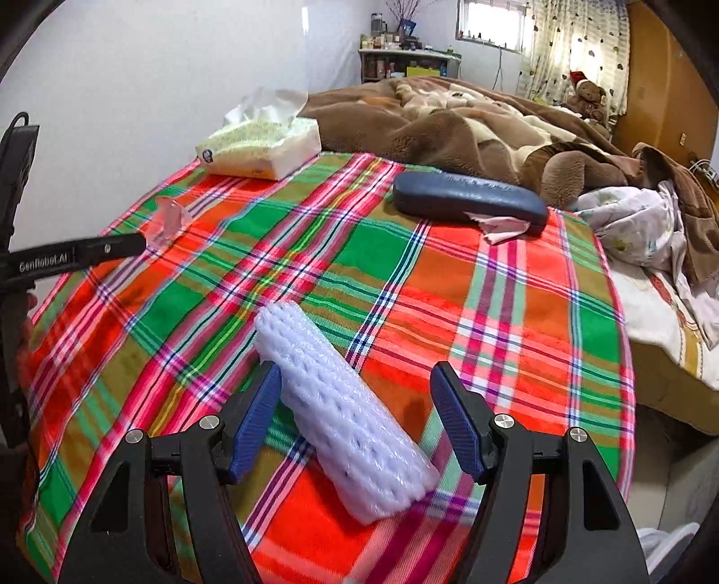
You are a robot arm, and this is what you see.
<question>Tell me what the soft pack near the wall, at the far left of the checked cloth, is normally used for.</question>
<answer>Dispensing tissues</answer>
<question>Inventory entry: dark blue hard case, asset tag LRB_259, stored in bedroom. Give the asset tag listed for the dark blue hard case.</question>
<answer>LRB_259</answer>
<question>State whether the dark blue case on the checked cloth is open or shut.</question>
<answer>Shut</answer>
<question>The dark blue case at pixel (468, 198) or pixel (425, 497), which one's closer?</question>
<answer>Pixel (425, 497), it seems.</answer>
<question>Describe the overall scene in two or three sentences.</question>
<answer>A gripper with blue-padded fingers is reaching over a surface covered in a colorful checked cloth, where a white foam-net item, a dark blue case and a tissue pack are lying. Behind it is a bed with a rumpled brown blanket, with a teddy bear near a patterned curtain. A window and a small cabinet with items on top are at the back of the room.</answer>
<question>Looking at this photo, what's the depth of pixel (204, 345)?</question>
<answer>Depth: 14.8 cm.</answer>
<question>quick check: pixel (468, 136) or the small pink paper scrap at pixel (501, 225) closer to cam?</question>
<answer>The small pink paper scrap at pixel (501, 225), I think.</answer>
